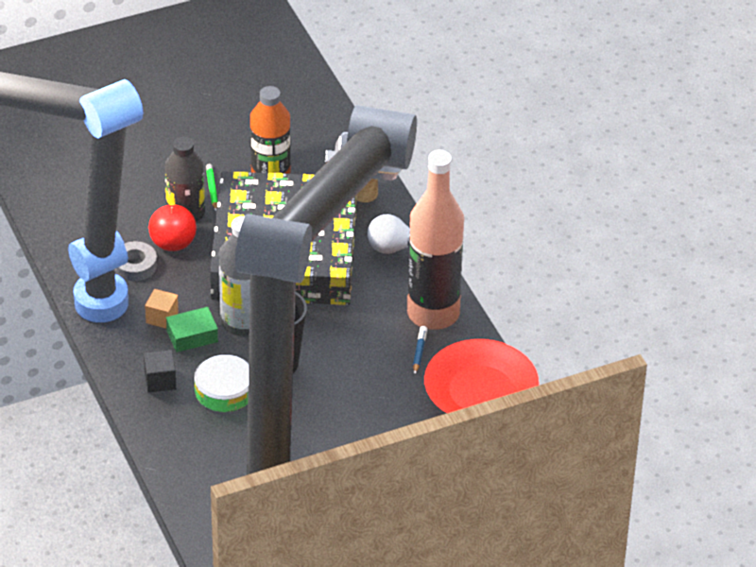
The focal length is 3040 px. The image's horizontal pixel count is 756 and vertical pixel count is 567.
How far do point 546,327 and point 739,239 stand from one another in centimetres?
43.9

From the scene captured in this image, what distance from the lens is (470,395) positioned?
4.284 m

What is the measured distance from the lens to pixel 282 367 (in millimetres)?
3743

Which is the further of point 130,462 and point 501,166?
point 501,166

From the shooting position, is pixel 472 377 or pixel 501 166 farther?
pixel 501 166

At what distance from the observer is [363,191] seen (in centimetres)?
455.1

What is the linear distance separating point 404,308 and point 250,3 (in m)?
0.730

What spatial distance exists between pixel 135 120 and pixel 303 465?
57.9 centimetres

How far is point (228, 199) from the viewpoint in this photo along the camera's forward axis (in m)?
4.483

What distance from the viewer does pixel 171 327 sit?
14.229 feet

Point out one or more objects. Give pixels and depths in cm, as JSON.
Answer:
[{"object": "bottle", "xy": [185, 178], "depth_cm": 446.1}]

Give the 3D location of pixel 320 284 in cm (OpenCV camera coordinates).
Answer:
(-8.3, 0.2, 438.5)

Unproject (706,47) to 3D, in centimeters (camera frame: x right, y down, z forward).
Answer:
(65.8, -47.2, 608.2)

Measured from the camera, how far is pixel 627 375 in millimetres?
3901

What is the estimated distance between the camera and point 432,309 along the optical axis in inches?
171.33

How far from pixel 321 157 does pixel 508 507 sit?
85.1cm

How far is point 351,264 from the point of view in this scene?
14.409ft

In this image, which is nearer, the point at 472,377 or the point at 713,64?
the point at 472,377
